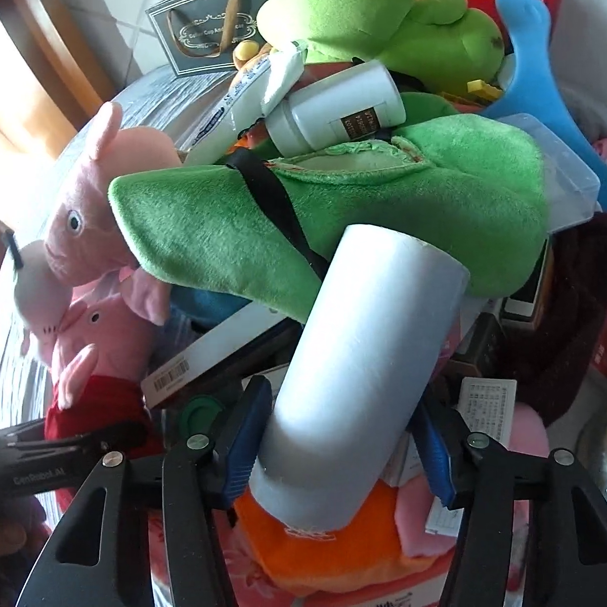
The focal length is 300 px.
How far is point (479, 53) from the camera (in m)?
0.162
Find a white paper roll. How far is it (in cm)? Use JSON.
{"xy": [386, 304], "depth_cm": 8.4}
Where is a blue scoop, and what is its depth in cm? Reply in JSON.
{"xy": [532, 92], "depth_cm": 15.9}
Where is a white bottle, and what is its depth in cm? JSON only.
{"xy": [359, 101], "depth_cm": 14.3}
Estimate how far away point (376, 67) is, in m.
0.135
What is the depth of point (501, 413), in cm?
11.1
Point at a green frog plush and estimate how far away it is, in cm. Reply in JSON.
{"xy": [460, 52], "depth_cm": 16.3}
